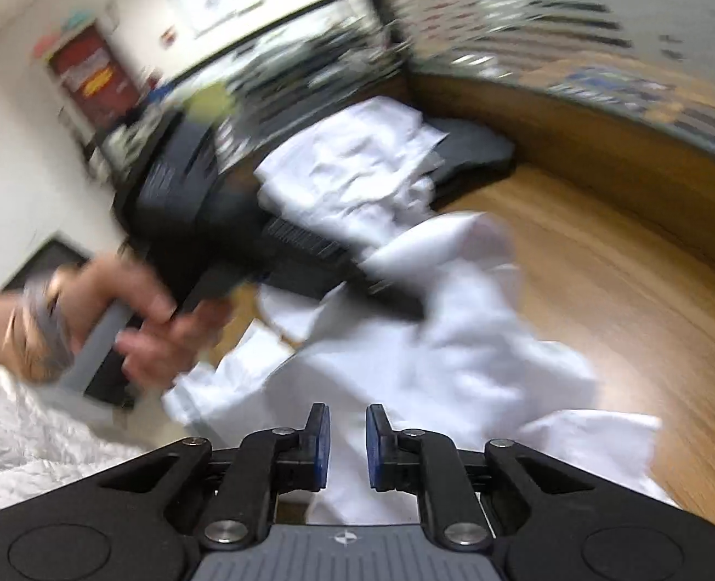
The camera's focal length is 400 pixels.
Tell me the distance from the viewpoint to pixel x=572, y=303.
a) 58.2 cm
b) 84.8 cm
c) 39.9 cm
c
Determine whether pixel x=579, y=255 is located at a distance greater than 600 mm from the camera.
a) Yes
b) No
b
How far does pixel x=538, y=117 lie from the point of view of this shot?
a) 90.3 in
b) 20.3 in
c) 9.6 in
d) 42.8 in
b
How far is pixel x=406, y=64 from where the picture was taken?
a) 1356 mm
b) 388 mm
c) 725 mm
c
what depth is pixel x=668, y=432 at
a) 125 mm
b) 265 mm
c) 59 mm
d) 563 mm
b
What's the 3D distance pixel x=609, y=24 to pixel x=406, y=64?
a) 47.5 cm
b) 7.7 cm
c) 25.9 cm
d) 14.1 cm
a
